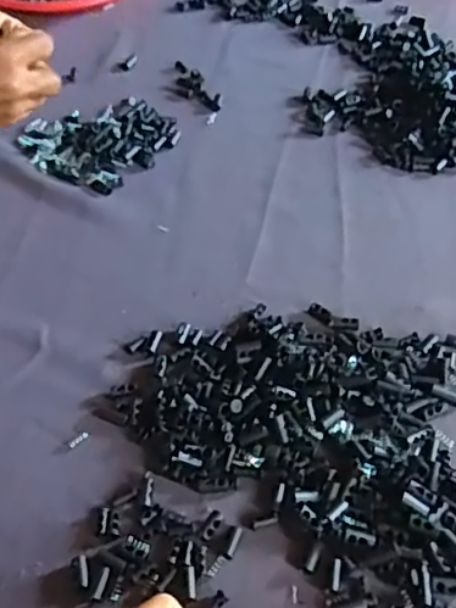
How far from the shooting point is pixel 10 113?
589mm

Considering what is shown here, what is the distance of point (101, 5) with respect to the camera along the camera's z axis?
0.83 metres

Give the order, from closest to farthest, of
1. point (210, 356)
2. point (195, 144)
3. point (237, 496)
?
point (237, 496) < point (210, 356) < point (195, 144)

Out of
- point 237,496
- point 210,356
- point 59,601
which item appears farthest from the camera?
point 210,356

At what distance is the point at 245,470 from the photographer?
414mm

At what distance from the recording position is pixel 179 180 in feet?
2.01

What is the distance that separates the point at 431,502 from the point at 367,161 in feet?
1.11

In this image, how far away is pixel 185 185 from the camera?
1.995ft

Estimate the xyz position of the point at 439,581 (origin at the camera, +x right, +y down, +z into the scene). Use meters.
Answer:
(0.116, 0.153, 0.369)

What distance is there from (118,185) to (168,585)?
14.10 inches

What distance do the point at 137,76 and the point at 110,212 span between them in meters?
0.21

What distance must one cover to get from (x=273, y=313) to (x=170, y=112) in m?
0.27

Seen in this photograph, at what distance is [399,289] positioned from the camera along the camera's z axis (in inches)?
20.46

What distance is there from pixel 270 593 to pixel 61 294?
270mm

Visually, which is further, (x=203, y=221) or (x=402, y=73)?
(x=402, y=73)

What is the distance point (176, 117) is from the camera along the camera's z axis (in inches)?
26.46

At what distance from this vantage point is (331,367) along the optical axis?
0.45 meters

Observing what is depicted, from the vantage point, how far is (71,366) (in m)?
0.48

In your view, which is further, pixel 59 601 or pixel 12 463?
pixel 12 463

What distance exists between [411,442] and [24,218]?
1.191 feet

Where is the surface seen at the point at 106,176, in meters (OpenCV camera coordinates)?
(-0.108, -0.114, 0.614)

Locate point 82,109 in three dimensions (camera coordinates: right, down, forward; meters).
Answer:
(-0.143, -0.191, 0.682)
